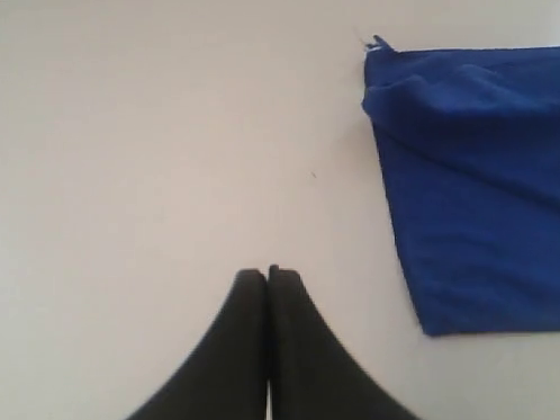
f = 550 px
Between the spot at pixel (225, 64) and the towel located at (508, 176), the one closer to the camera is the towel located at (508, 176).
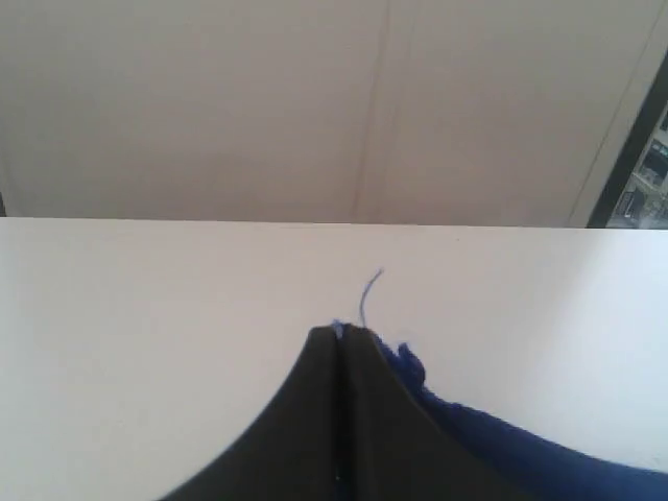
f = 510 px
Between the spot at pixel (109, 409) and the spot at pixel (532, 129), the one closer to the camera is the spot at pixel (109, 409).
